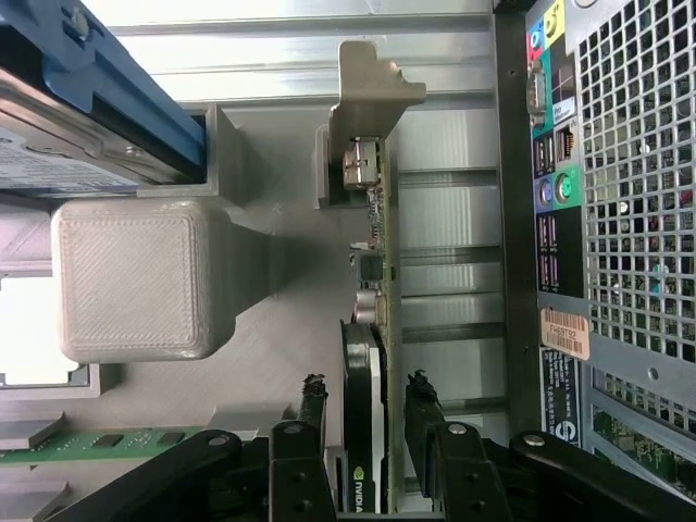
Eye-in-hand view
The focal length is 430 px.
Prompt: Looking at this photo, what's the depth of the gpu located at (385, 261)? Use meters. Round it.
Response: Depth: 0.14 metres.

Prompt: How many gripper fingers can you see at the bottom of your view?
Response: Two

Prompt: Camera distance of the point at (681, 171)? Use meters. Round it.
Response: I'd estimate 0.12 metres.

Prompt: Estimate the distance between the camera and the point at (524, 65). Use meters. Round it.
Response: I'd say 0.20 metres.

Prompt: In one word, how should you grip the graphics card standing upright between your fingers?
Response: Gently

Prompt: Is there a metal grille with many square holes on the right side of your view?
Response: Yes, there is.

